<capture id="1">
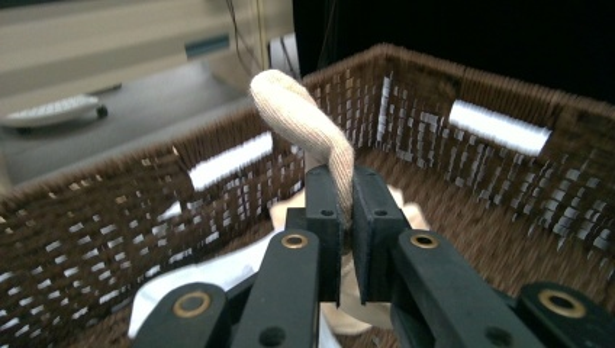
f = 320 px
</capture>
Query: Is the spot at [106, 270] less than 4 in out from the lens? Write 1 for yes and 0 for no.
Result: 0
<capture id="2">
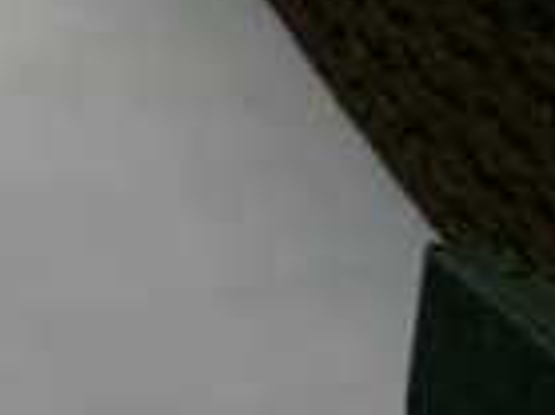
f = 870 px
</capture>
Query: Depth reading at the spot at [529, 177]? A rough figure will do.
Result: 8 in
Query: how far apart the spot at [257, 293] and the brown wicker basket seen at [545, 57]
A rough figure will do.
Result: 3 in
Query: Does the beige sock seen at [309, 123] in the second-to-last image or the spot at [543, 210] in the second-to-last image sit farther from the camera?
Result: the spot at [543, 210] in the second-to-last image
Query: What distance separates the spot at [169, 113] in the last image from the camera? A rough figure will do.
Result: 9 in
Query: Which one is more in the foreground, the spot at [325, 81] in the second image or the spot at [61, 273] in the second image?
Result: the spot at [61, 273] in the second image
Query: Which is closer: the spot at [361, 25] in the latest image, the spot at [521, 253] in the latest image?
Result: the spot at [521, 253] in the latest image
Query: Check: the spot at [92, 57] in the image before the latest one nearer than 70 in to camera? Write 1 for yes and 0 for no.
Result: 1
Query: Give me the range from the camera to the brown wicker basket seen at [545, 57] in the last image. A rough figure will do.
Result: 8 in
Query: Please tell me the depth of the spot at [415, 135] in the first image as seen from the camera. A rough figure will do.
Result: 13 in
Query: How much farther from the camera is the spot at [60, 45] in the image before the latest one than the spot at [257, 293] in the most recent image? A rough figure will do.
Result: 33 in
